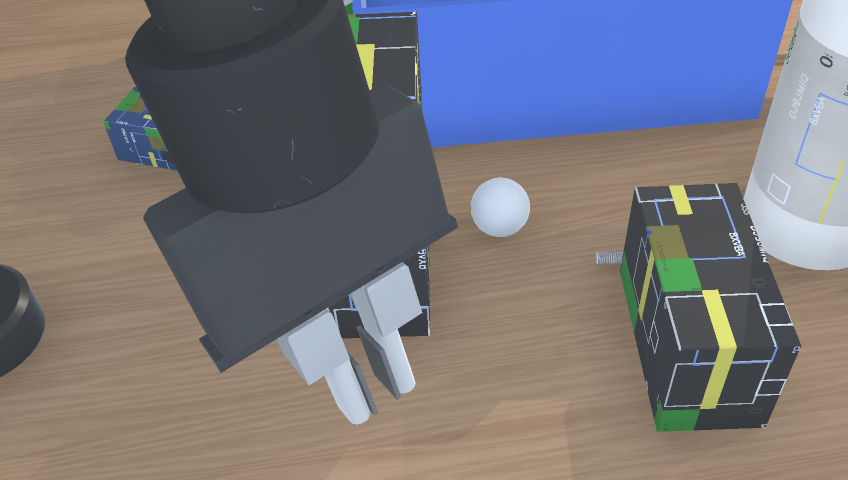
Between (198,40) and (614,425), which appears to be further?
(614,425)

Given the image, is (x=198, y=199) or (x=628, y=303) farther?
(x=628, y=303)

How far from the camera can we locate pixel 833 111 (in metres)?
0.481

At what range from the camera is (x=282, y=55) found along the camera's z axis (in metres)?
0.252

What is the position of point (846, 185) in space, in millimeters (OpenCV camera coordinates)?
(247, -32, 509)

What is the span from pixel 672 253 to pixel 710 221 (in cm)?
3.5

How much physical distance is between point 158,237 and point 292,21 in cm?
8.6

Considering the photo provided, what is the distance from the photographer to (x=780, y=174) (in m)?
0.533

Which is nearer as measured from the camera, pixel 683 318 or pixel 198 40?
pixel 198 40

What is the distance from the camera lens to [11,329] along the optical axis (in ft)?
1.693

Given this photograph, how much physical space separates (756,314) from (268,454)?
0.272 metres

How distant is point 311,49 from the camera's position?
0.258 metres

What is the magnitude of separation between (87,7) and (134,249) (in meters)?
0.344

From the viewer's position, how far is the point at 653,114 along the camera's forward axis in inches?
25.90

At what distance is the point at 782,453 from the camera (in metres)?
0.471

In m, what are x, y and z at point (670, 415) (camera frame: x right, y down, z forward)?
(0.133, 0.095, 0.471)

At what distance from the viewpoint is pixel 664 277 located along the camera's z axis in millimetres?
462
